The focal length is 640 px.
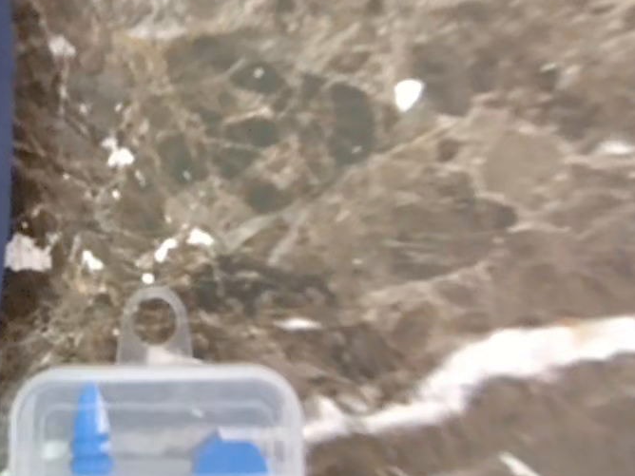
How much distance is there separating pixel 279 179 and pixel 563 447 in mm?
64

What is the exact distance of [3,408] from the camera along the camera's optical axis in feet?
0.326

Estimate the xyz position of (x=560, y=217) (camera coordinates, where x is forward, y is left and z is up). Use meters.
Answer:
(0.126, -0.040, 0.003)

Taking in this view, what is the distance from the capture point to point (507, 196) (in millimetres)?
124

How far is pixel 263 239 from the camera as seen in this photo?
0.371 feet

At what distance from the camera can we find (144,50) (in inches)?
4.36

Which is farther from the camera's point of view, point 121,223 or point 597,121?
point 597,121

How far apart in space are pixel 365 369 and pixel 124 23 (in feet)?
0.233

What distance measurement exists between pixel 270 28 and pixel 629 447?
0.091 m

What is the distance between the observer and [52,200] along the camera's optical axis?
10.5 cm

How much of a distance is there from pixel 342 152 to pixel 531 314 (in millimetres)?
41

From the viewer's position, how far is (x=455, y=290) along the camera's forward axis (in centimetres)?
12.1

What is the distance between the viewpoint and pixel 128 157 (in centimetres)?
10.9

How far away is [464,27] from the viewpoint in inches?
4.94

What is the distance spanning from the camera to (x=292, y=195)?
115 mm

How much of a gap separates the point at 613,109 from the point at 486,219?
3.0 centimetres

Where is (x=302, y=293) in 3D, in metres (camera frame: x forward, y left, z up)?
(0.114, 0.004, -0.009)

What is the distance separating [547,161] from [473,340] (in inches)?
1.28

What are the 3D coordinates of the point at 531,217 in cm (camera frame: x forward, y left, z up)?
(12.5, -3.5, 0.3)
